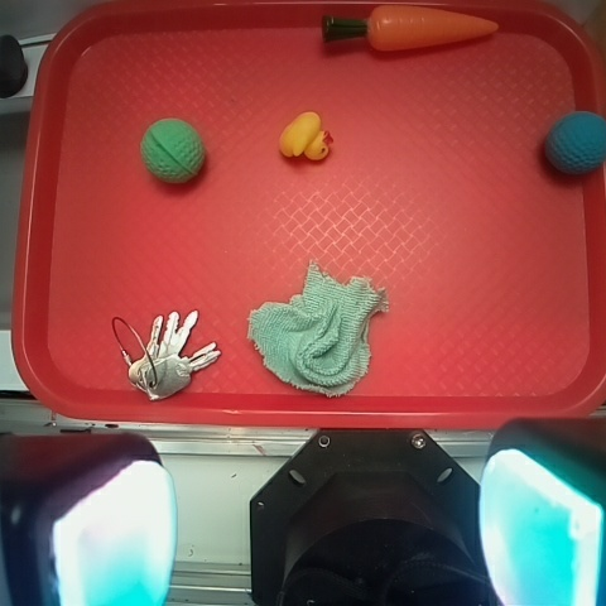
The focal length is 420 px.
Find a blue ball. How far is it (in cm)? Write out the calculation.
Location: (578, 142)
Edge pixels: (578, 111), (578, 174)
Apparent size = 174 - 111 = 63 px
Physical size: about 4.1 cm
Depth = focal length * physical size / apparent size = 420 * 4.1 / 63 = 27.3 cm
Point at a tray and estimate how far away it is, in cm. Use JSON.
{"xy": [43, 253], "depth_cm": 28.1}
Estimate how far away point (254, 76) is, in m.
0.294
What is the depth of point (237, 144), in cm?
29.0
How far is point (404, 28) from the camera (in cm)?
28.0
